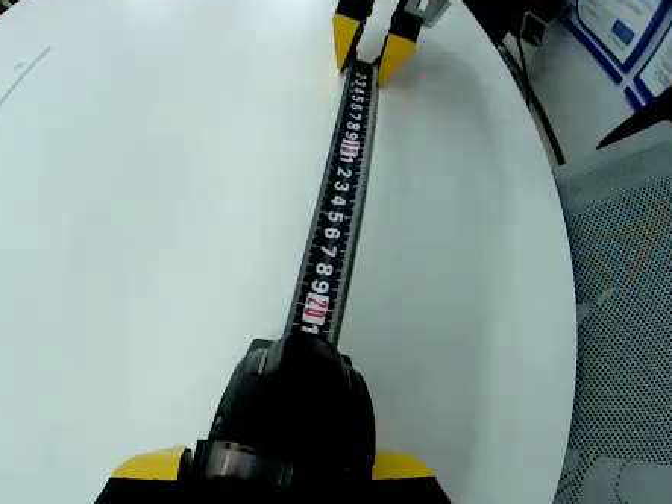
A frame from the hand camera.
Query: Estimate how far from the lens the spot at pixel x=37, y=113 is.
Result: around 18.0 centimeters
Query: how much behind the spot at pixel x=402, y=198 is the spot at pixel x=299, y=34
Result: around 6.3 centimeters
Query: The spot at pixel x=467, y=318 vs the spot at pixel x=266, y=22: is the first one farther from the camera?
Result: no
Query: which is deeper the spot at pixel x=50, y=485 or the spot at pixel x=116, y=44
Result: the spot at pixel x=116, y=44
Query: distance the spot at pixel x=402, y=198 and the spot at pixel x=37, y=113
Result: around 32.7 centimeters
